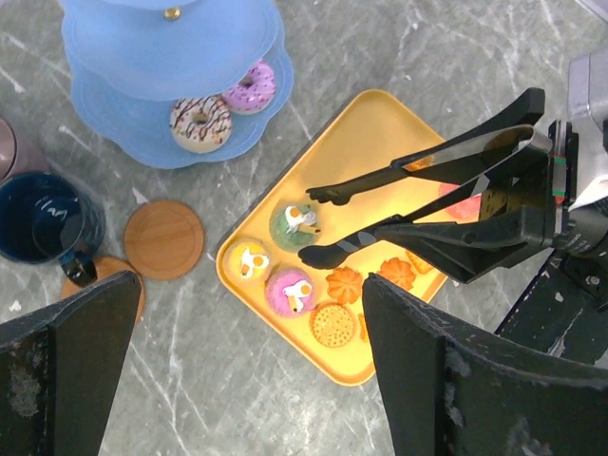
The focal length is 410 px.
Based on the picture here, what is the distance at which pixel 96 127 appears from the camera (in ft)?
1.431

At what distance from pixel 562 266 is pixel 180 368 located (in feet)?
1.563

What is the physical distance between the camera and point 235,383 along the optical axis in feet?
1.464

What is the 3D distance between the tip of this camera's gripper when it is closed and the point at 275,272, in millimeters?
323

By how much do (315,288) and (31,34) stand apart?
45.5 cm

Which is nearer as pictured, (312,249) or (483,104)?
(312,249)

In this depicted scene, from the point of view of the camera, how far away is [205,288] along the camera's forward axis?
45.5 centimetres

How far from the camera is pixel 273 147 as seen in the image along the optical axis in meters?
0.495

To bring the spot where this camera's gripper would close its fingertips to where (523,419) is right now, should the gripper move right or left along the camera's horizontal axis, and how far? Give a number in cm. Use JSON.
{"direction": "right", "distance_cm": 5.1}

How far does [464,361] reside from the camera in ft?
0.252

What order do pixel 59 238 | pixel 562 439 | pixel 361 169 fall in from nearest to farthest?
pixel 562 439 < pixel 59 238 < pixel 361 169

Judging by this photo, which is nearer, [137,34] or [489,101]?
[137,34]

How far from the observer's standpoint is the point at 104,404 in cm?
11.3

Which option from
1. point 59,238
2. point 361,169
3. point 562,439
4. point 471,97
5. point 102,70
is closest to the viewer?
point 562,439

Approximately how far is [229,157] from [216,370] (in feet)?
0.786

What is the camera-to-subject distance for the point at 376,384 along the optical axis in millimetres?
475

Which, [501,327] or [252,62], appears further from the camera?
[501,327]

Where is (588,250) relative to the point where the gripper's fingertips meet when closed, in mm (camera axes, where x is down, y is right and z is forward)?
(-4, 207, 140)

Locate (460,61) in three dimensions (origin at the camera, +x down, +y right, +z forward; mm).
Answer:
(-219, 203, 559)

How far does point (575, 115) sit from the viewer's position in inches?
8.63

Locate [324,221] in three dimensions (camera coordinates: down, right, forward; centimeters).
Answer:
(-0.7, 2.2, 48.9)

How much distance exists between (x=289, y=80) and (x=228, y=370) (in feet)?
1.124

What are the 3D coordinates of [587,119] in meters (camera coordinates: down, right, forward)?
(-0.054, 0.139, 0.215)

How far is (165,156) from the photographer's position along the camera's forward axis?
0.455m

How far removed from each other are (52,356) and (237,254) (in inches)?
13.84

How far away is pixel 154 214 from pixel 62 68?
0.211 m

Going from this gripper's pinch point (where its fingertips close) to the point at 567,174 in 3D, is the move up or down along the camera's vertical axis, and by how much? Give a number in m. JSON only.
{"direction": "up", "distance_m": 0.050}
